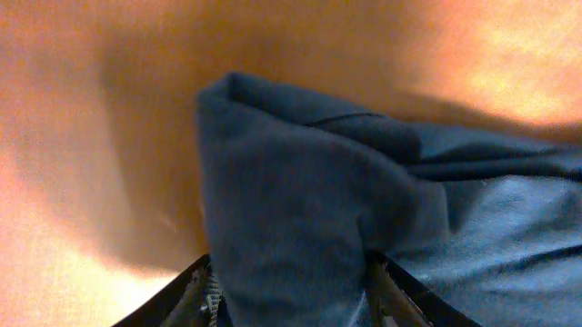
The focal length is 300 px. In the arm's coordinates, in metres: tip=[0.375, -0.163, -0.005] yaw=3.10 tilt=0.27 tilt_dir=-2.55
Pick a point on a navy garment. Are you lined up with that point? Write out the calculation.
Navy garment: at (338, 182)
Where the gripper would land: (290, 268)
Error right in the picture ~ 0.014 m
Error up in the picture ~ 0.030 m
Picture right, in the arm's axes = (cos(yaw), sin(yaw)) = (cos(3.10), sin(3.10)) = (-0.999, 0.042)
Picture up, in the arm's axes = (-sin(yaw), cos(yaw)) = (-0.042, -0.999)
Move = error right * picture right + error up * picture up = 0.014 * (-0.999, 0.042) + 0.030 * (-0.042, -0.999) = (-0.015, -0.029) m
Goal = tip + move = (0.375, -0.163) + (-0.015, -0.029) = (0.360, -0.192) m
Distance to move = sqrt((-0.015)**2 + (-0.029)**2) = 0.033 m
Lined up (within 0.02 m)? 0.033 >= 0.02, so no
